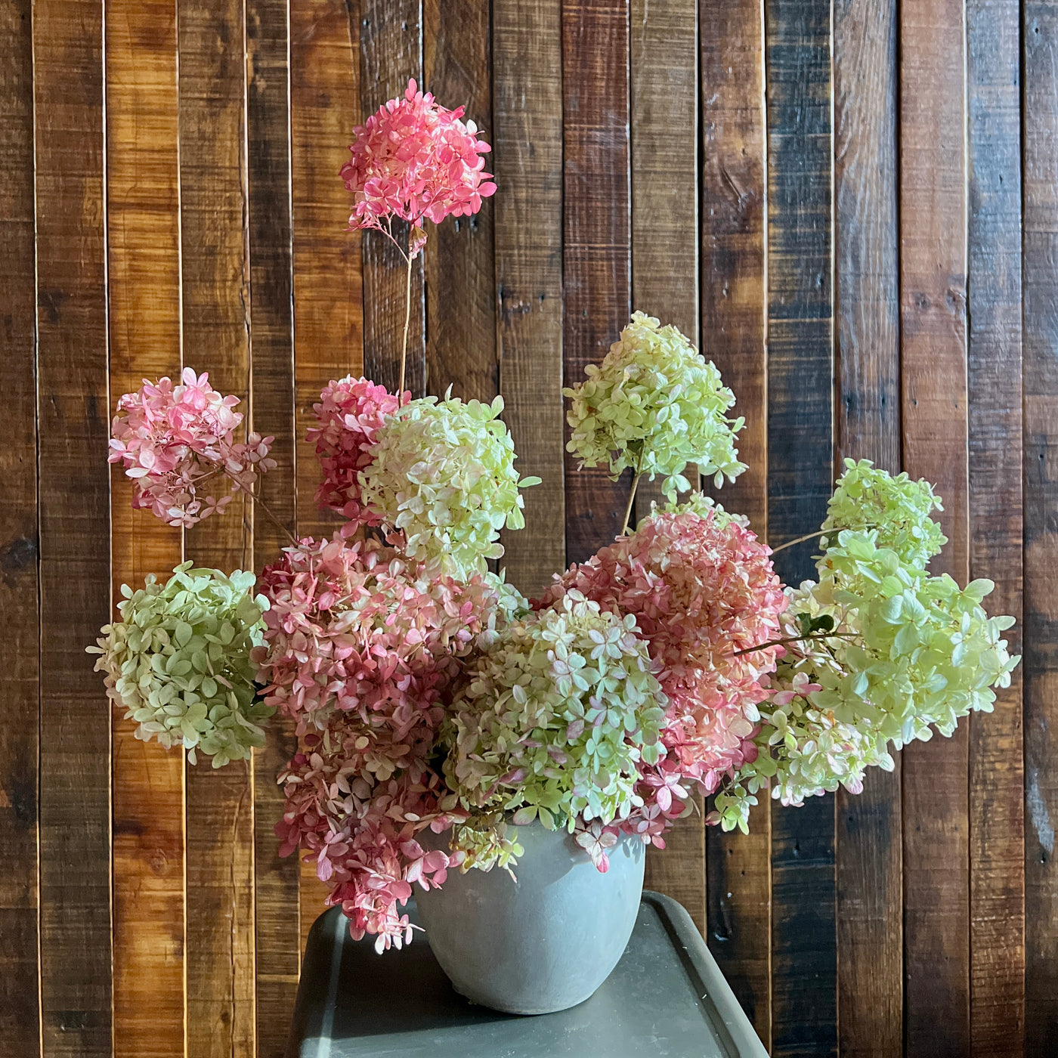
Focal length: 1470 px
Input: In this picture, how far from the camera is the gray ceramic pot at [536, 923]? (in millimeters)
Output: Relative to the camera, the gray ceramic pot at [536, 923] sits at a depth of 1215 millimeters.
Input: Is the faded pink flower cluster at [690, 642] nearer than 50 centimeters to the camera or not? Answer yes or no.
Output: No.
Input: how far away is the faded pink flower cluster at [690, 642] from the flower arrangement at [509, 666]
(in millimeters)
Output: distance from the flower arrangement at [509, 666] to the faded pink flower cluster at [690, 642] is roughly 137 millimeters
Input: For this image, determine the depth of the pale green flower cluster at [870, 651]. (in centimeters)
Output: From where the picture was taken, the pale green flower cluster at [870, 651] is about 103.4 centimeters away.
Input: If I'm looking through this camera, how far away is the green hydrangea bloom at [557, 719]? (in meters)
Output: Measured from the camera, the green hydrangea bloom at [557, 719] is 1.073 meters away.
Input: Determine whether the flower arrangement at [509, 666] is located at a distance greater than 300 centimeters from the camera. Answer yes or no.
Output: No.
